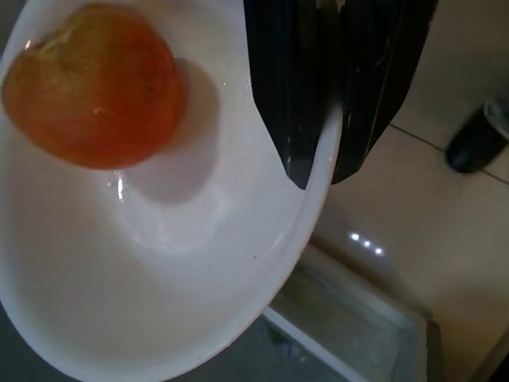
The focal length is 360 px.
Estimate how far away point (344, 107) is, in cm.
7.1
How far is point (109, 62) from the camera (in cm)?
10.8
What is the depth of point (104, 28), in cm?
10.9
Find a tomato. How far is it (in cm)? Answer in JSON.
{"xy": [89, 86], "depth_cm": 10.7}
